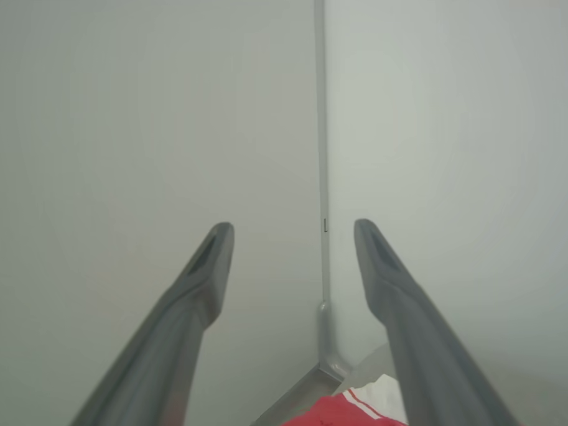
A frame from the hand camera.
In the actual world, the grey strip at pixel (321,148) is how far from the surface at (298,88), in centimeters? My estimate is 15.2 centimeters.
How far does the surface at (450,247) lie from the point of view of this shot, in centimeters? Roughly 58.4 centimeters from the viewpoint.
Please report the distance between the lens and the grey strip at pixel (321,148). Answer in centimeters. I'd say 72.7 centimeters.
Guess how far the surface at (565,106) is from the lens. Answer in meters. Roughly 0.418 meters from the viewpoint.
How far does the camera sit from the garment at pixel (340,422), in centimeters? Roughly 29.9 centimeters.
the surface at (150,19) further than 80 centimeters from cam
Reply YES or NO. NO
